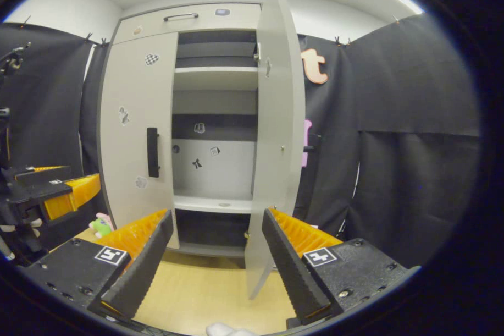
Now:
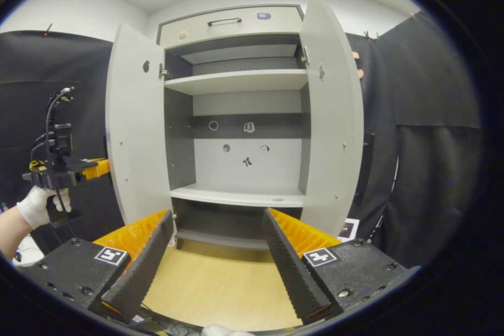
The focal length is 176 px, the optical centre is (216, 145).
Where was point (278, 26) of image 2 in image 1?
[236, 23]
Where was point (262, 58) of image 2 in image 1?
[219, 57]
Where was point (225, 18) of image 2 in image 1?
[182, 13]
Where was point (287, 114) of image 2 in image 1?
[241, 116]
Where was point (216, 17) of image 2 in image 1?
[174, 12]
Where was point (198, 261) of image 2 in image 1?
hidden
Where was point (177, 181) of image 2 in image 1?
hidden
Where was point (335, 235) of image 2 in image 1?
hidden
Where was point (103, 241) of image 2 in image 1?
on the gripper
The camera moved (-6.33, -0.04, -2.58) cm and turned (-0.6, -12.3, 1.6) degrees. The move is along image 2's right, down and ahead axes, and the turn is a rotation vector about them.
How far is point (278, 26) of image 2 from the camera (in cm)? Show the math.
In image 1: (236, 23)
Lens distortion: too large to triangulate
Depth by eye ≈ 41.7 cm
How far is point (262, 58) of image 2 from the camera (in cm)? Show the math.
In image 1: (219, 57)
Lens distortion: too large to triangulate
Depth by eye ≈ 70.8 cm
